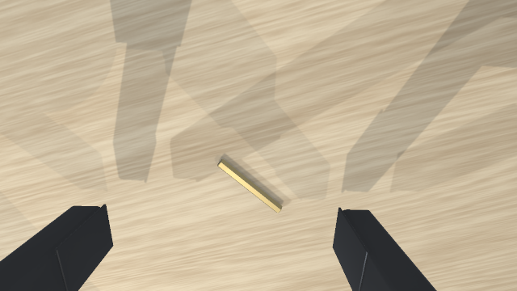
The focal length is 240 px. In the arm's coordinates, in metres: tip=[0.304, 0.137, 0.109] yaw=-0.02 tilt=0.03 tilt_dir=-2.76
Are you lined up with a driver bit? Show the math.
Driver bit: at (250, 185)
Spot straight below the gripper: (230, 198)
Error right in the picture ≈ 0.010 m
Error up in the picture ≈ 0.010 m
Picture right, in the arm's axes = (cos(yaw), sin(yaw)) = (cos(-0.02), sin(-0.02)) = (1.000, -0.020)
Picture up, in the arm's axes = (-sin(yaw), cos(yaw)) = (0.020, 1.000)
Move = error right · picture right + error up · picture up = 0.010 · (1.000, -0.020) + 0.010 · (0.020, 1.000) = (0.010, 0.010) m
Goal = tip + move = (0.304, 0.137) + (0.010, 0.010) = (0.314, 0.147) m
Length of the move = √(0.010² + 0.010²) = 0.014 m
Lined up (within 0.02 m)? 0.014 < 0.02, so yes
